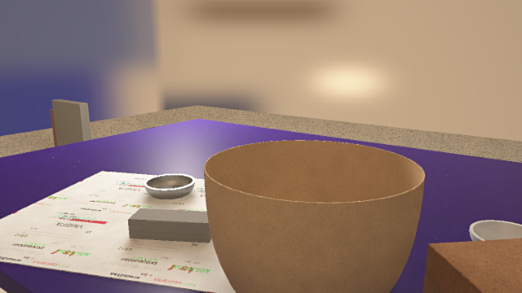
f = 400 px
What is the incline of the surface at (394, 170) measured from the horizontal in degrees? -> approx. 89°
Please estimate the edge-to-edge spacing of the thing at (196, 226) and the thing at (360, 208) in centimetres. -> approx. 6.5 cm
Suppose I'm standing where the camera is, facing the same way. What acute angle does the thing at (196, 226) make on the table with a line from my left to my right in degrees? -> approx. 7°
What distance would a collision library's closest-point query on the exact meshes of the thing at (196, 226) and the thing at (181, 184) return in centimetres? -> approx. 10.8 cm
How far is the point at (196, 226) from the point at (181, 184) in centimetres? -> approx. 25.9 cm
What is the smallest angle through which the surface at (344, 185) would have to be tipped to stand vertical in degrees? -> approx. 6°
